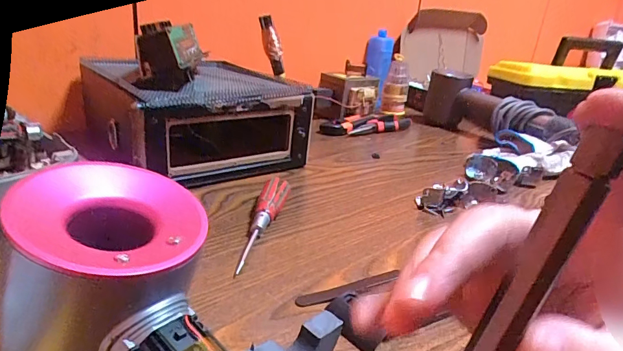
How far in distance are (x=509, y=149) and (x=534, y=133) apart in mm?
59

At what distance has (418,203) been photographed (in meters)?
0.458

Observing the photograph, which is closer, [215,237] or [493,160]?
[215,237]

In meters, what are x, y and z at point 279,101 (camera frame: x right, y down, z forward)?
(-0.036, -0.083, 0.462)

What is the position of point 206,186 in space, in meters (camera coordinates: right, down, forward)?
(-0.111, 0.012, 0.435)

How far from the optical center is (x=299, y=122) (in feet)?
1.607

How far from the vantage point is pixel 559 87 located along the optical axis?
0.702 meters

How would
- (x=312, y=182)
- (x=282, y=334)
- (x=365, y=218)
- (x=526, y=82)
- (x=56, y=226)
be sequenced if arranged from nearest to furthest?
(x=56, y=226), (x=282, y=334), (x=365, y=218), (x=312, y=182), (x=526, y=82)

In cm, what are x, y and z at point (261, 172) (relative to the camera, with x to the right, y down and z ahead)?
(-5.8, -0.3, 48.3)

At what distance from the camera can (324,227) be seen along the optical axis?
393mm

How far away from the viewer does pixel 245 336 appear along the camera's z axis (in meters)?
0.254

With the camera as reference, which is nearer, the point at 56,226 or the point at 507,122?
the point at 56,226

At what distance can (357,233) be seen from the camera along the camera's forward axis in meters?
0.388

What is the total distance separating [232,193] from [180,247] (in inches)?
10.35

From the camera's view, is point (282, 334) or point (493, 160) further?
point (493, 160)

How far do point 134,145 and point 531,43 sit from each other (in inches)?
52.05

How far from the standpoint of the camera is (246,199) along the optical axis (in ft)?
1.399

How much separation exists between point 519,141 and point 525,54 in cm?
88.1

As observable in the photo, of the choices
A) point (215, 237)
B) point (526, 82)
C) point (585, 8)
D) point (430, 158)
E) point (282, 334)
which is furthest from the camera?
point (585, 8)

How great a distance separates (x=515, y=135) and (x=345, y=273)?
1.446 ft

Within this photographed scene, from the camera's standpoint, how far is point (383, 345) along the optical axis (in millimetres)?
256

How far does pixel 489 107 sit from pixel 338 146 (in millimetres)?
304

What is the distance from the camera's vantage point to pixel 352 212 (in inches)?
16.74
